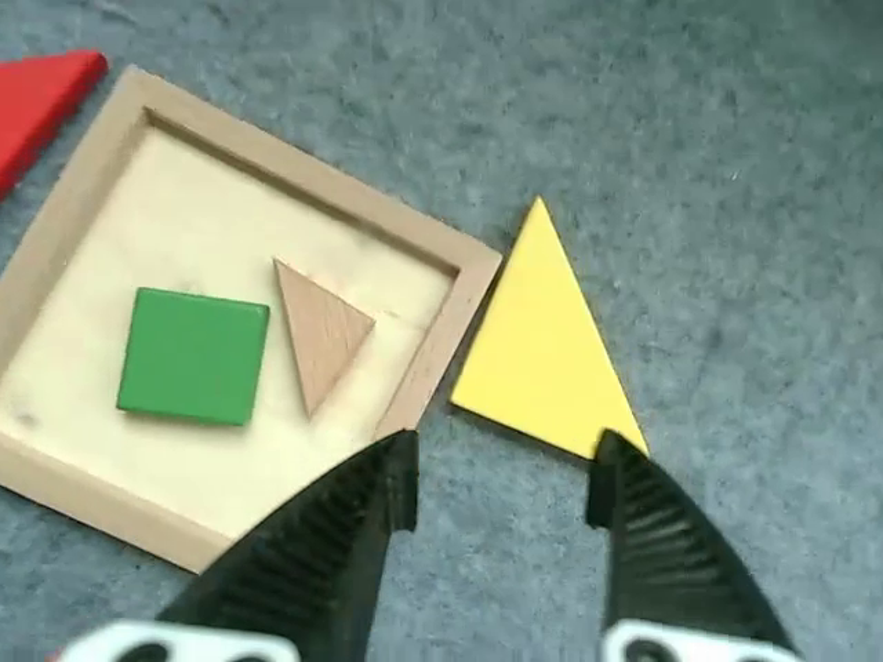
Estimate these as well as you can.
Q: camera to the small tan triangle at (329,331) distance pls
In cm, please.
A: Somewhere near 17.8 centimeters.
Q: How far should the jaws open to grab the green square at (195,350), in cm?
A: Something like 3.6 centimeters.
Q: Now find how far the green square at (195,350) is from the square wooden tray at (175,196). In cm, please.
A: About 4.7 centimeters.
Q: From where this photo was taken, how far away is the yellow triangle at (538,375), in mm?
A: I'd estimate 184 millimeters.
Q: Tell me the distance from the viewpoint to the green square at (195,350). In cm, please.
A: The depth is 17.3 centimeters.
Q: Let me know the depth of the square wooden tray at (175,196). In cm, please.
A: The camera is 18.3 centimeters from the square wooden tray at (175,196).
